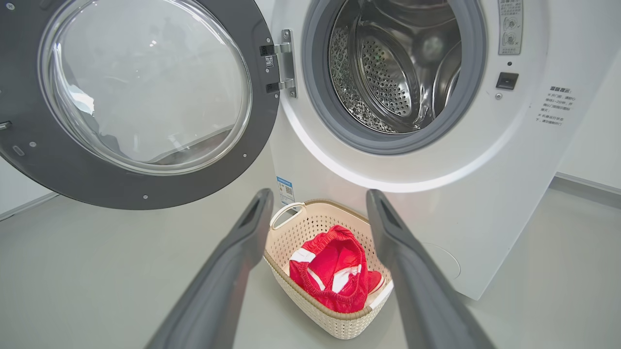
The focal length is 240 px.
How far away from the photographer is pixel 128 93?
1.101 feet

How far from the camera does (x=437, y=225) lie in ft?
1.475

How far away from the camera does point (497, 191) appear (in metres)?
0.355

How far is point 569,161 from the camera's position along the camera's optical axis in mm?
718

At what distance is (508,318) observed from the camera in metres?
0.472

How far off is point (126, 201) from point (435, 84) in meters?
0.777

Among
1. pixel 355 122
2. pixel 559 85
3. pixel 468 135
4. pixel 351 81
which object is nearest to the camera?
pixel 559 85

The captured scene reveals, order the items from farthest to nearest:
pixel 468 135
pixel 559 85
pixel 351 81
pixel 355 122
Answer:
pixel 351 81
pixel 355 122
pixel 468 135
pixel 559 85

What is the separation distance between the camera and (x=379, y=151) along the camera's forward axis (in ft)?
1.543

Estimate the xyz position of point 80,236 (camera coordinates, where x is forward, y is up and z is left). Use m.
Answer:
(0.741, -0.202, 0.734)

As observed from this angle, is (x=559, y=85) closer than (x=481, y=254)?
Yes

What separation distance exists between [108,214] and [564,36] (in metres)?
1.171

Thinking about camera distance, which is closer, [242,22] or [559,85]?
[559,85]

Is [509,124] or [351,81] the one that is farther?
[351,81]

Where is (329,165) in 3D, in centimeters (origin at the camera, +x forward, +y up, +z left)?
(56.4, 1.9, -4.8)

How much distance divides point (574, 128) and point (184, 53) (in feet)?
1.722

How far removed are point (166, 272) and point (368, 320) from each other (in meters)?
0.513

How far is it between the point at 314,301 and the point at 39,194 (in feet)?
3.772

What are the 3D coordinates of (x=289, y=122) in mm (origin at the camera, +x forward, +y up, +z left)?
(570, 120, 47)

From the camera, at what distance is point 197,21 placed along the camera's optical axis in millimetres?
344

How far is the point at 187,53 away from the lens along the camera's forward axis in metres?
0.359

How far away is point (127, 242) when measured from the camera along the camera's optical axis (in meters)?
0.713

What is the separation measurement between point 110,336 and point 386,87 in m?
0.941
